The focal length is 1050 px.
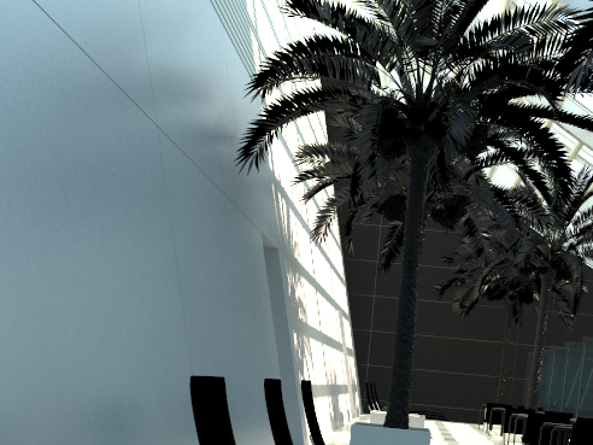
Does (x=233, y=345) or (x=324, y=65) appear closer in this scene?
(x=233, y=345)

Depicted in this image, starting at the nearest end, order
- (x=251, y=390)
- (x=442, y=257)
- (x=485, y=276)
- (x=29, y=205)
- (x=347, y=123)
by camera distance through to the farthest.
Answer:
(x=29, y=205) < (x=251, y=390) < (x=347, y=123) < (x=485, y=276) < (x=442, y=257)

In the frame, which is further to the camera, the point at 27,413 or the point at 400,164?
the point at 400,164

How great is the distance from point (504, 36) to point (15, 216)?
9.45 meters

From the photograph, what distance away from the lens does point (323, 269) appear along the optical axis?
27.7 meters

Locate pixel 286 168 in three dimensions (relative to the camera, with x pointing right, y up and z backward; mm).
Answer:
(-186, 991, -21320)

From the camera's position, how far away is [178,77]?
11141 millimetres

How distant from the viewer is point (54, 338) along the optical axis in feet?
19.3

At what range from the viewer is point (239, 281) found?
42.4 feet

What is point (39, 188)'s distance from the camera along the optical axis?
20.1 feet

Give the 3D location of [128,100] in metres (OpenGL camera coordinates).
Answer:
(-1.29, 0.89, -8.74)

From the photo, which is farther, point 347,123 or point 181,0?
point 347,123

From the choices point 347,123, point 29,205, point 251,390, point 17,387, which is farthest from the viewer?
point 347,123

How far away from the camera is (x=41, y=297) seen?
580cm

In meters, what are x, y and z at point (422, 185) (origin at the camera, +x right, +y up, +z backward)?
(1.59, 0.45, -13.77)

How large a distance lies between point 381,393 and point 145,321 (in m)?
30.5

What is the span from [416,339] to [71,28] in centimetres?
3137

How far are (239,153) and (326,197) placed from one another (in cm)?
1992

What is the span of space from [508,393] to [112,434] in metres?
32.2

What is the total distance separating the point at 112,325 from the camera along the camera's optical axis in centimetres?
707

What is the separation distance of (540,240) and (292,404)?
10000 millimetres

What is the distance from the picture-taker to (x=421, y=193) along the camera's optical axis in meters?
13.7

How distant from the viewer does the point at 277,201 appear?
1881 cm
